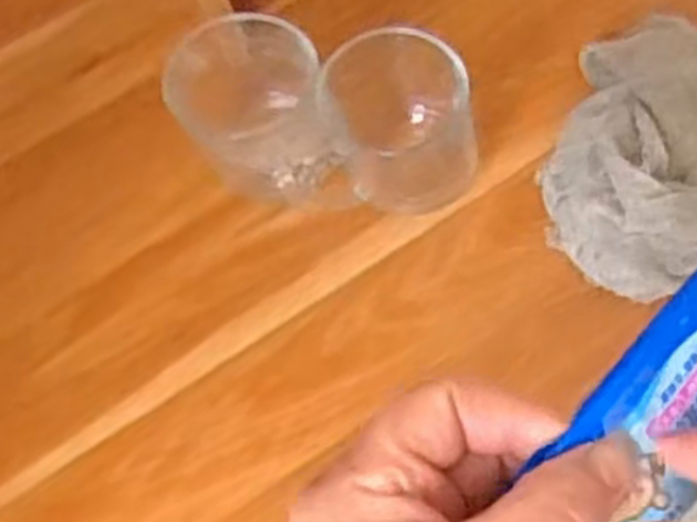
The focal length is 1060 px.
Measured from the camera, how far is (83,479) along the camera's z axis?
0.61 metres

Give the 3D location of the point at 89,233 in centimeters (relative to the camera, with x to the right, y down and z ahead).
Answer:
(-14.4, -1.4, 69.2)

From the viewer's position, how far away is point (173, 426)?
24.43 inches

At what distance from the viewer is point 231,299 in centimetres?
65.1

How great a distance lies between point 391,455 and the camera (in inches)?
9.72

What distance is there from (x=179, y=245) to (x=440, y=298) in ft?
0.51

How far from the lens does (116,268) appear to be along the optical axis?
0.68 meters

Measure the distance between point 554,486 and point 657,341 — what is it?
49 millimetres

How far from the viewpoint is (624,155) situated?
0.59m

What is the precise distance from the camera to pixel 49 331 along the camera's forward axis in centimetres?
66.6

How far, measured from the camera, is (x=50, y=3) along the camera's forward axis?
790 mm

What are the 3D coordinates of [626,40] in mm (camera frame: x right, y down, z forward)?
(172, -138, 654)

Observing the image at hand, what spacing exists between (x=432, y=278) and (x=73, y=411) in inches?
8.18

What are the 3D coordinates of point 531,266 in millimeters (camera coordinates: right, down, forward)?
(108, 3, 623)

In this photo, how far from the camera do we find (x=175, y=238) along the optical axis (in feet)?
2.22
